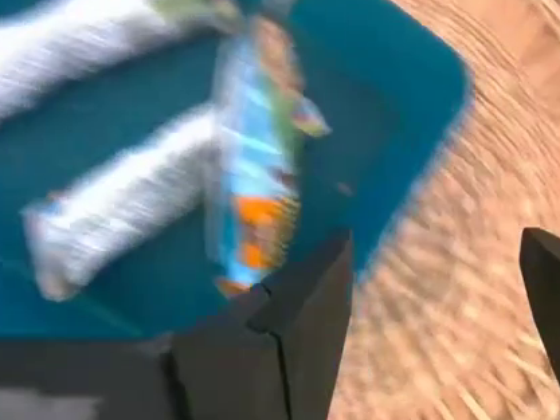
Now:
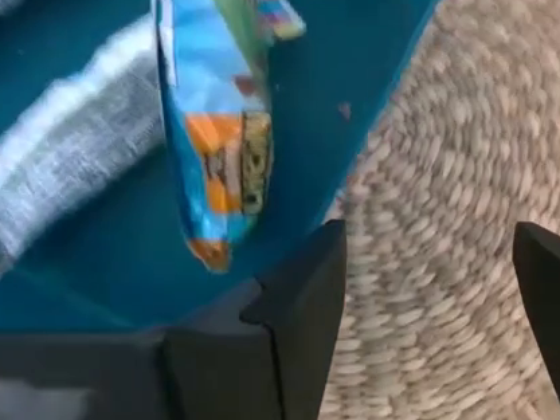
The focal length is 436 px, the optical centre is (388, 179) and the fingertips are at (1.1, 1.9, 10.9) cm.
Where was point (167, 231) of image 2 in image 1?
[199, 271]
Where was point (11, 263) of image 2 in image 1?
[75, 288]
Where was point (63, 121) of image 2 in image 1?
[131, 181]
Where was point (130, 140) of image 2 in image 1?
[180, 199]
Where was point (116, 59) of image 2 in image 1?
[178, 139]
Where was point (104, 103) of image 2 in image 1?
[165, 171]
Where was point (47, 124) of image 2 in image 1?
[118, 182]
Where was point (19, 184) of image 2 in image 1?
[84, 225]
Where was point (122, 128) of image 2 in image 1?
[175, 190]
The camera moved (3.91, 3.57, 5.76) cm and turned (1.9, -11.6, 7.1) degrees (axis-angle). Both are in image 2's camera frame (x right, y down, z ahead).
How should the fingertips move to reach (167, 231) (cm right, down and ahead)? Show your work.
Same point in image 1: (199, 271)
Lens distortion: small
With the camera's turn undone = (199, 271) rotated by (-1.9, 11.6, -7.1) degrees = (308, 296)
Shift in x = 308 - 167 = 141 px
Pixels from centre = 308 - 388 = -80 px
Depth = (focal length * move right - pixels from centre * move ahead) / shift = (436 * 3.91 - (-80) * 5.76) / 141 = (1704.76 - (-460.8)) / 141 = 2165.56 / 141 = 15.4 cm
Right of the camera = (x - centre x) * depth / focal length = (167 - 388) * 15.4 / 436 = -7.8 cm
Down from the camera = (y - centre y) * depth / focal length = (231 - 179) * 15.4 / 436 = 1.8 cm
From the fingertips = (right, down, depth) - fingertips = (-7.8, 1.8, 15.4) - (1.1, 1.9, 10.9) = (-8.9, -0.1, 4.5) cm
Would the fingertips close on that exact spot? no
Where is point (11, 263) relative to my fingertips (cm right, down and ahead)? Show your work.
Same point in image 1: (75, 288)
Lens distortion: small
With the camera's turn undone = (75, 288) rotated by (-1.9, 11.6, -7.1) degrees = (205, 320)
Shift in x = 205 - 11 = 194 px
Pixels from centre = 205 - 388 = -183 px
Depth = (focal length * move right - pixels from centre * move ahead) / shift = (436 * 3.91 - (-183) * 5.76) / 194 = (1704.76 - (-1054.08)) / 194 = 2758.84 / 194 = 14.2 cm
Right of the camera ~ -12.5 cm
Down from the camera ~ 2.8 cm
From the fingertips = (right, down, depth) - fingertips = (-12.5, 2.8, 14.2) - (1.1, 1.9, 10.9) = (-13.6, 0.9, 3.3) cm
Would the fingertips close on that exact spot? no
